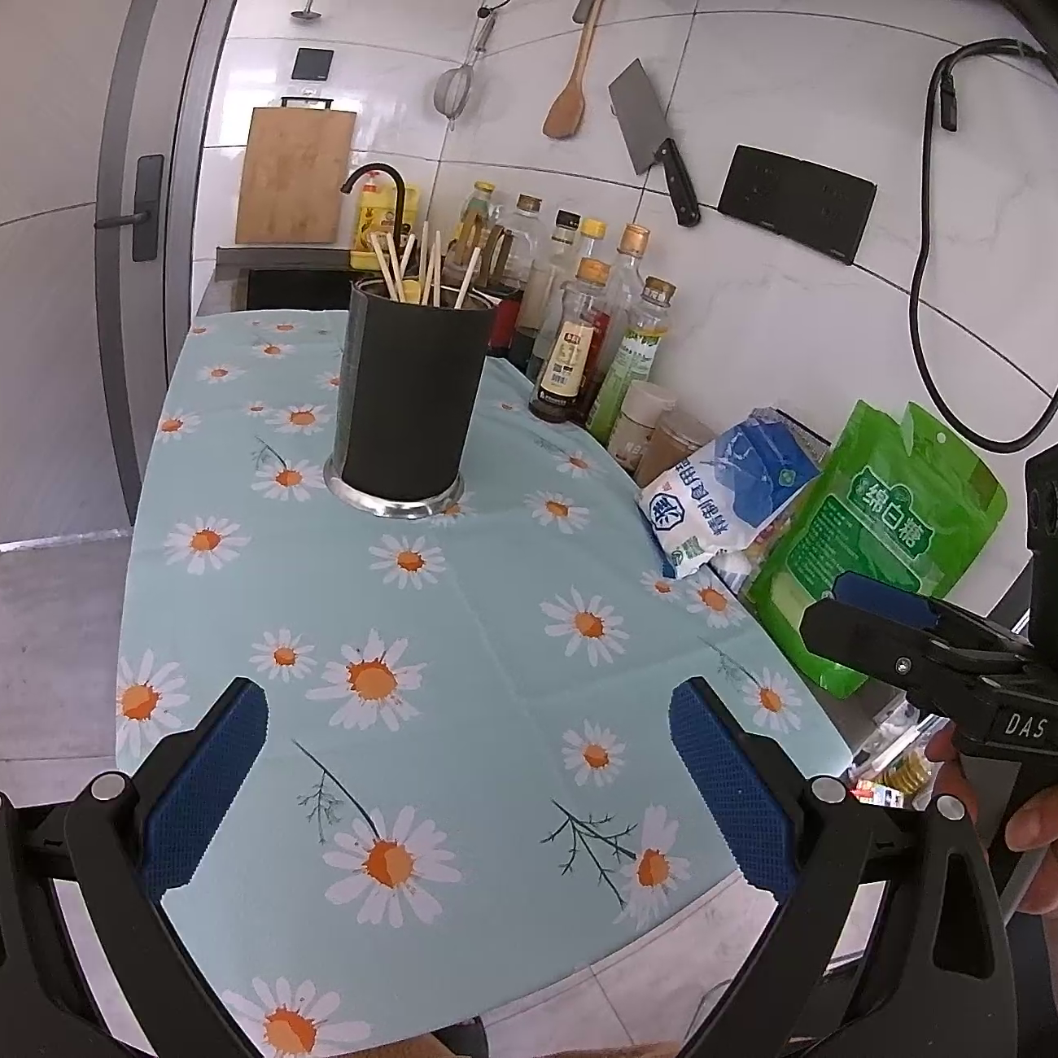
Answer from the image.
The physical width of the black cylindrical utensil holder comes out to 9.9 centimeters.
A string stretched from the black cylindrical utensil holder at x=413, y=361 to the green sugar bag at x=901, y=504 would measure 37.9 centimeters.
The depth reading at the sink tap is 83.2 centimeters.
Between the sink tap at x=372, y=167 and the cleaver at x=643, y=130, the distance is 63.9 centimeters.
